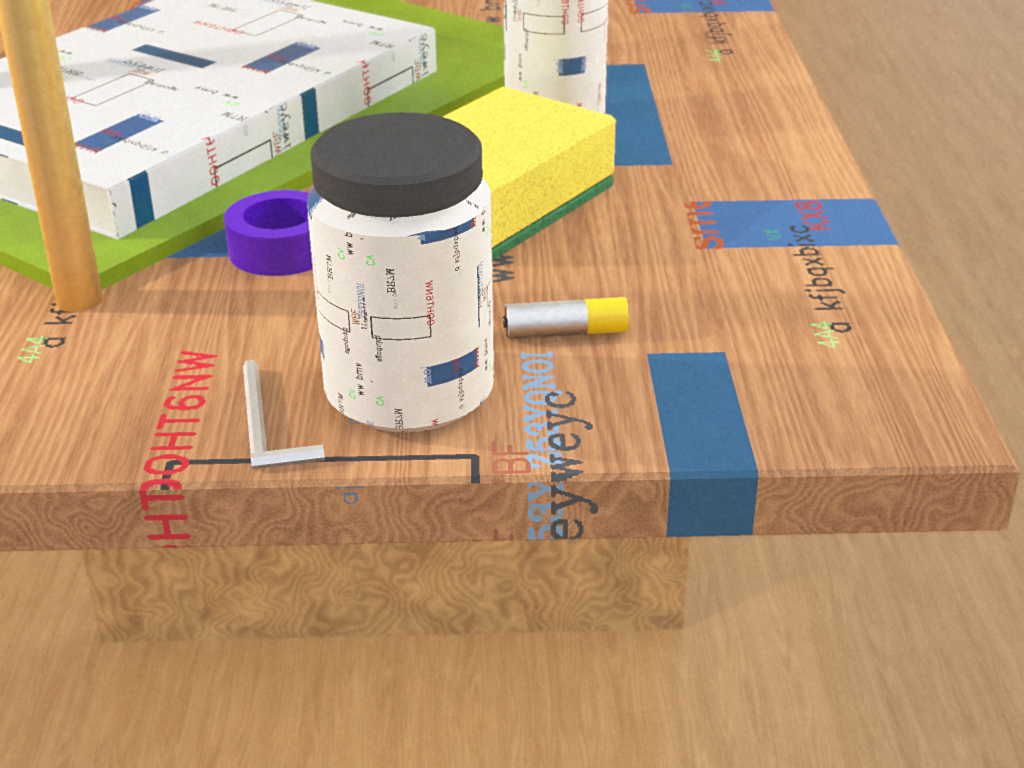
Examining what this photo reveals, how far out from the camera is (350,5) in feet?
3.077

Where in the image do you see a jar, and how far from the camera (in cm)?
[402, 269], 50.5 cm

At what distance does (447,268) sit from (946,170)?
7.124 ft

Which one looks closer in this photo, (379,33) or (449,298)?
(449,298)

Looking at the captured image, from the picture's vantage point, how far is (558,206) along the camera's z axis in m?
0.693

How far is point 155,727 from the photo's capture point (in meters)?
1.442

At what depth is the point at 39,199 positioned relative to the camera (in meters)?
0.600

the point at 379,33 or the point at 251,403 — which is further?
the point at 379,33

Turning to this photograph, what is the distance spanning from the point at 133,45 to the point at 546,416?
0.387m

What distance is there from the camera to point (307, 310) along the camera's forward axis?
626mm

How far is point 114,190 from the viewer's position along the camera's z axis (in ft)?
2.150

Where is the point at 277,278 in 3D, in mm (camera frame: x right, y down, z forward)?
(-104, -47, 650)

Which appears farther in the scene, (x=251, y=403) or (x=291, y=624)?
(x=291, y=624)

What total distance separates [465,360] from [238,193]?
22.1 centimetres

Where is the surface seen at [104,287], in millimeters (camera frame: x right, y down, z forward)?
(-179, -42, 644)

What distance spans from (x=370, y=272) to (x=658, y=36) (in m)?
0.460

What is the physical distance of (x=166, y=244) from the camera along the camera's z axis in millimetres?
665

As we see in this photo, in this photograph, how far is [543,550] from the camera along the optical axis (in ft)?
4.894
